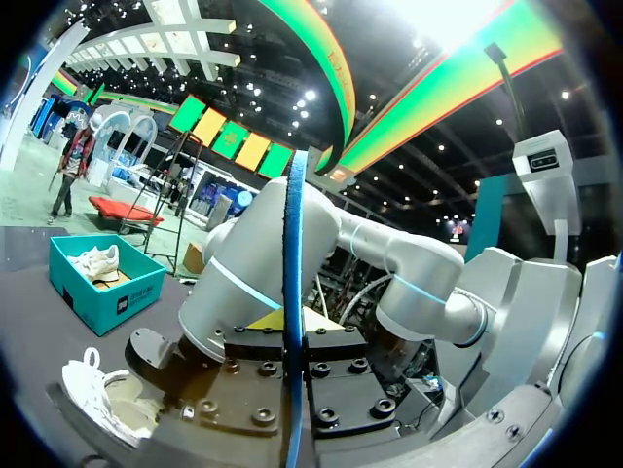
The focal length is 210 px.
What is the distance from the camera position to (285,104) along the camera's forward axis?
200.81 inches

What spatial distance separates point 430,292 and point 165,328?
0.72 m

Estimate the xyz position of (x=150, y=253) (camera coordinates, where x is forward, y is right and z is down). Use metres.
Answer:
(2.553, -2.405, 0.306)

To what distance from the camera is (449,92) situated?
7.355ft

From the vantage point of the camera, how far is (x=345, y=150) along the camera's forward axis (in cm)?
578.7

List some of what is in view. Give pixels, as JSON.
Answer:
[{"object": "insole", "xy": [293, 253]}]

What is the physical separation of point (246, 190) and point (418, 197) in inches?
234.62

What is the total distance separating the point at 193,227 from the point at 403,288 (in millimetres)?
6614

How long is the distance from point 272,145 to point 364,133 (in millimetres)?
3401

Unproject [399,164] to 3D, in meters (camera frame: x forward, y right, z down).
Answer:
(5.448, 2.833, -2.058)

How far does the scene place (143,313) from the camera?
48.9 centimetres

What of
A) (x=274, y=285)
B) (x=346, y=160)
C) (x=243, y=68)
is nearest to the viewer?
(x=274, y=285)

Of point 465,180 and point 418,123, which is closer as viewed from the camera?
point 418,123

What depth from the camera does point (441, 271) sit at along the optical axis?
0.928ft

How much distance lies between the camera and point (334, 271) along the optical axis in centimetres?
244.1

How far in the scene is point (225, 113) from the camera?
608.9 centimetres

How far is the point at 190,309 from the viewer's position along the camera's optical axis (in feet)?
0.52
